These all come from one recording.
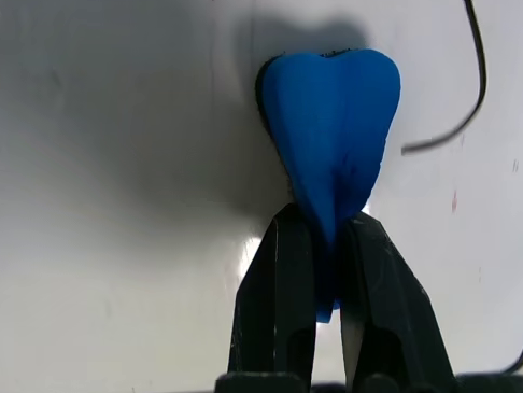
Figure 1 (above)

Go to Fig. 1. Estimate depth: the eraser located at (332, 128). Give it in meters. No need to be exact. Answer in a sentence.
The scene depth at the eraser located at (332, 128) is 0.10 m.
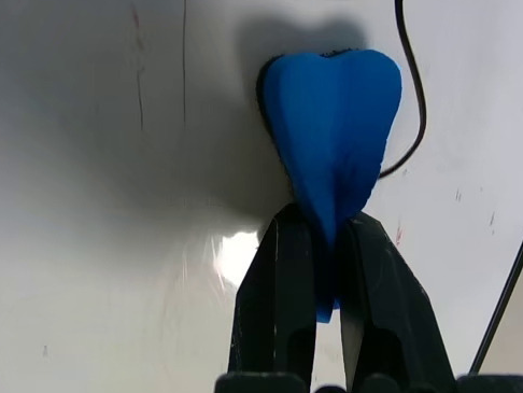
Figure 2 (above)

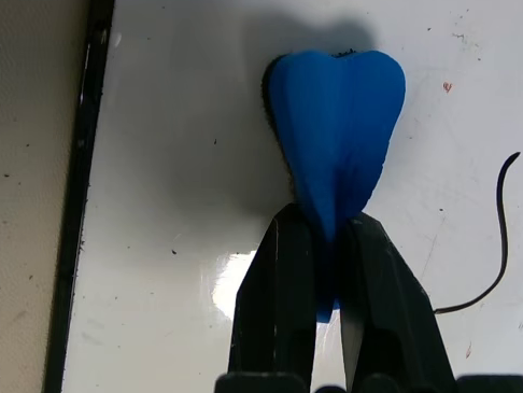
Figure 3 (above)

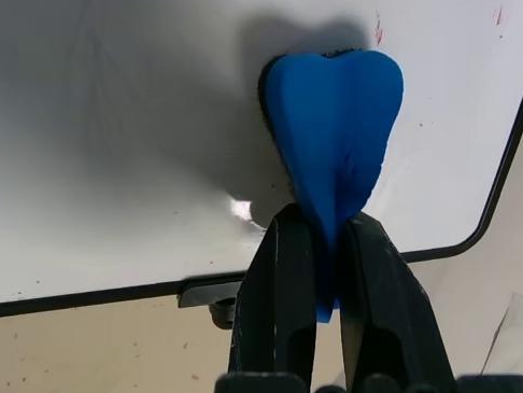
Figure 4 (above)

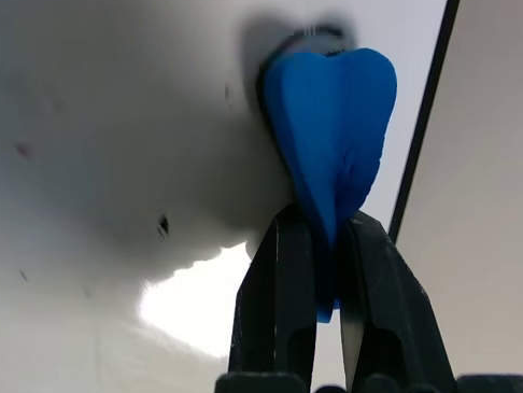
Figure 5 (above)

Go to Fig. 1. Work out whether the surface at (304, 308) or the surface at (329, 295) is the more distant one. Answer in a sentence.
Out of the surface at (304, 308) and the surface at (329, 295), the one further from the camera is the surface at (329, 295).
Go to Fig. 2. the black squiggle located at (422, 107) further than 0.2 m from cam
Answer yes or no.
no
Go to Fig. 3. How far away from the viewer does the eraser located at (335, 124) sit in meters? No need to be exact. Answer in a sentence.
Measured from the camera, the eraser located at (335, 124) is 0.11 m away.
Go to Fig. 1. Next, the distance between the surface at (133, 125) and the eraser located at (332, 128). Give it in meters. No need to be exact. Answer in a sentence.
The Euclidean distance from the surface at (133, 125) to the eraser located at (332, 128) measures 0.05 m.
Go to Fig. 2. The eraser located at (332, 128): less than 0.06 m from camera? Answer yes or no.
no
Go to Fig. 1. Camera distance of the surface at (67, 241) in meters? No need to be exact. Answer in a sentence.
The image puts the surface at (67, 241) at a depth of 0.12 m.
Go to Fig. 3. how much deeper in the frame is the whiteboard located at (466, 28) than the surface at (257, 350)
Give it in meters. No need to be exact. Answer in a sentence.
Along the viewing axis, the whiteboard located at (466, 28) lies beyond the surface at (257, 350) by 0.05 m.
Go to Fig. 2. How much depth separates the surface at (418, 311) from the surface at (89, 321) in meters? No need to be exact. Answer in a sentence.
The distance from the camera to the surface at (89, 321) minus the distance to the surface at (418, 311) comes out to 0.05 m.
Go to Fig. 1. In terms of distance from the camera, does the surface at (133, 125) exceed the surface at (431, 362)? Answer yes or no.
yes
